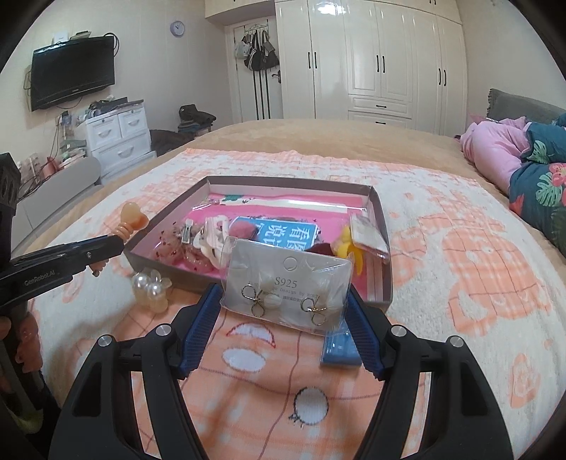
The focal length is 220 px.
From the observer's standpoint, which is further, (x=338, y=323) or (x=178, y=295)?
(x=178, y=295)

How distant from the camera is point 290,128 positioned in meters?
1.05

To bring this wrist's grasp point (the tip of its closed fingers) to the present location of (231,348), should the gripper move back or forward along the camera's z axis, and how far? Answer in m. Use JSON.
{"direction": "forward", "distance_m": 0.031}

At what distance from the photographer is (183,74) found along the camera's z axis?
6.042ft

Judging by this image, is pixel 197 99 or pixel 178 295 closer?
pixel 178 295

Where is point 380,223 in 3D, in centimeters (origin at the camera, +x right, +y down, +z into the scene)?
(12.3, -1.2, 24.9)

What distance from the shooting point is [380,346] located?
0.07 metres

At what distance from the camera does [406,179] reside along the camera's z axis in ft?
1.42

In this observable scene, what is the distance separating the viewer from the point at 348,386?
0.414 ft

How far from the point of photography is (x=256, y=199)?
0.37 meters

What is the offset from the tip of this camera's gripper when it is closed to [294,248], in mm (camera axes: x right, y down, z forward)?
(16, -18, 133)

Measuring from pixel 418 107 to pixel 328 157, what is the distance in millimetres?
2327

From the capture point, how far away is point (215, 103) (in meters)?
2.59

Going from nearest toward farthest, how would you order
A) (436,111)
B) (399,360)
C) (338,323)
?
1. (399,360)
2. (338,323)
3. (436,111)

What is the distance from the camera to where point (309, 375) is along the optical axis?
0.455 feet

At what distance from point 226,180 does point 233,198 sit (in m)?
0.04

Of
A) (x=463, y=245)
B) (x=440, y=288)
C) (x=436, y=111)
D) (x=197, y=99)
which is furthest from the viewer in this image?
(x=197, y=99)

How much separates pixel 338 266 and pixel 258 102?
3.41 metres

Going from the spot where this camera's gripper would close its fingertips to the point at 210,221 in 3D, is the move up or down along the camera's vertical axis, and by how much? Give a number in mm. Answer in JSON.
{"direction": "up", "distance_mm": 50}

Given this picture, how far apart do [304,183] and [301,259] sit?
0.27 metres

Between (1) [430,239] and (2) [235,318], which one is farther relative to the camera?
(1) [430,239]

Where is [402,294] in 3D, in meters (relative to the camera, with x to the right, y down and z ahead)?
(0.125, 0.063, 0.192)

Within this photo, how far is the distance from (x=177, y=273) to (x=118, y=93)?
2.03 m

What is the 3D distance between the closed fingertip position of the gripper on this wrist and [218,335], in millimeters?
88

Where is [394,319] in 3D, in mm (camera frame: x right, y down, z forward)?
(105, 80, 171)

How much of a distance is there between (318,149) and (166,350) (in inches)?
26.94

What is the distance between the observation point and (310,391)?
4.99 inches
